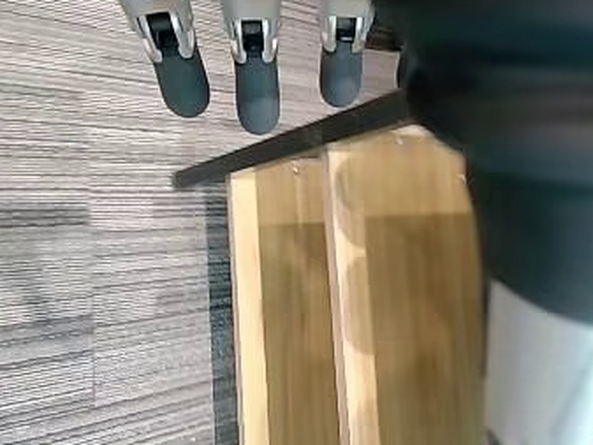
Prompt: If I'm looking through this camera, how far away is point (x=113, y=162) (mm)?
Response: 585 millimetres

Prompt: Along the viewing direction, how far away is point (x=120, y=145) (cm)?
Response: 59.0 centimetres

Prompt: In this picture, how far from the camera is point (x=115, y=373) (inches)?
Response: 22.9 inches

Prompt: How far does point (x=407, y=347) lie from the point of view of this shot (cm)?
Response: 43.5 centimetres

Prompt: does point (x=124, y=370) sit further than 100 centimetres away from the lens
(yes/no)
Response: no

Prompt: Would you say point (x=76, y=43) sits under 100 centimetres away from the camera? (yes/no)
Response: yes

